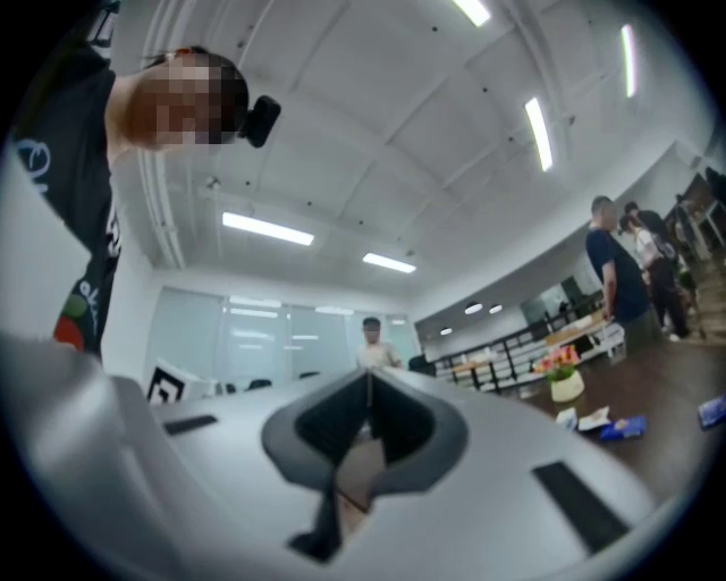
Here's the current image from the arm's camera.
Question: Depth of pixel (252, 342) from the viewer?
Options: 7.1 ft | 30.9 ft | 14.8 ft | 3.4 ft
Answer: 7.1 ft

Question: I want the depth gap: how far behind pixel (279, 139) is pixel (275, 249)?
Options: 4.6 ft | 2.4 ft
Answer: 4.6 ft

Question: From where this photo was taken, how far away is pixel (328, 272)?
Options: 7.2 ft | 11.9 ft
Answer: 11.9 ft

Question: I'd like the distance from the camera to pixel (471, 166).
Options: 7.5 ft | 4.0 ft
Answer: 7.5 ft

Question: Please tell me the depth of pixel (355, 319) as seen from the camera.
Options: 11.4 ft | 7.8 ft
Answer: 11.4 ft

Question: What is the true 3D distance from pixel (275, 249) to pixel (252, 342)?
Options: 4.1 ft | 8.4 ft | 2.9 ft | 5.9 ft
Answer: 5.9 ft

